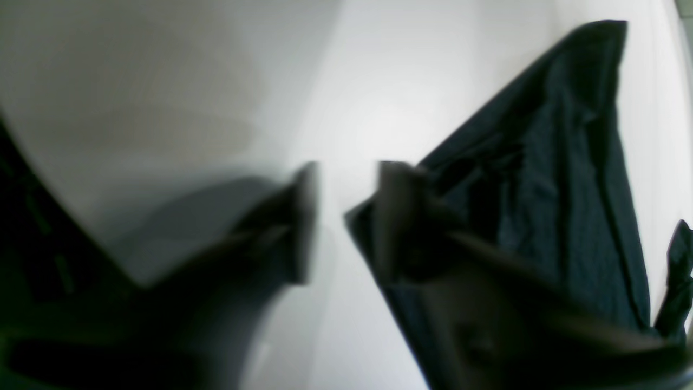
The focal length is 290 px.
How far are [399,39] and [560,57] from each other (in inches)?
6.03

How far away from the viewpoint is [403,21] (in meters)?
0.157

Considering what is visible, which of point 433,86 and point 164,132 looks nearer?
point 164,132

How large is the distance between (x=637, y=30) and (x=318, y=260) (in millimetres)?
423

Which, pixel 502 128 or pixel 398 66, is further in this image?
pixel 502 128

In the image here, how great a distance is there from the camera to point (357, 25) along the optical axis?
144 mm

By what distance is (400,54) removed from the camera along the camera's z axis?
0.157 meters

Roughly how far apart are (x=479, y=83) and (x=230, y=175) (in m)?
0.161

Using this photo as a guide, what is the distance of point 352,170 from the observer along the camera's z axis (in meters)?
0.148

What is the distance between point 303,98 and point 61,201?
94 mm

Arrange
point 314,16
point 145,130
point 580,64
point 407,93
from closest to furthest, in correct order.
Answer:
point 145,130 < point 314,16 < point 407,93 < point 580,64

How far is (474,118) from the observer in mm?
183

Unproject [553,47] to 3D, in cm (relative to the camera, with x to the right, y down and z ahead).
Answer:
(15.4, -11.6, 22.3)

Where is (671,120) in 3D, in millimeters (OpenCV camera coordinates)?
(417, -102, 376)

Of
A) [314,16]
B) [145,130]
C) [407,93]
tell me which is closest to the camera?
[145,130]

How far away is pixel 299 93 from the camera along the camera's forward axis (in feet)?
0.432

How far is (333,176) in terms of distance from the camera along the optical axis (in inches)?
5.62

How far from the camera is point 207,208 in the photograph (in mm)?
116

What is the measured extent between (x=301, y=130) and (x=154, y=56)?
2.34 inches

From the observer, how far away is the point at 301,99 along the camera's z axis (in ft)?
0.434

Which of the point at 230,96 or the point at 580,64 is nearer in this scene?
the point at 230,96

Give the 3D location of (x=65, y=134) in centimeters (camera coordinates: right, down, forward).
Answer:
(-9.3, -2.1, 9.4)

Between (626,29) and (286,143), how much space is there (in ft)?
1.241
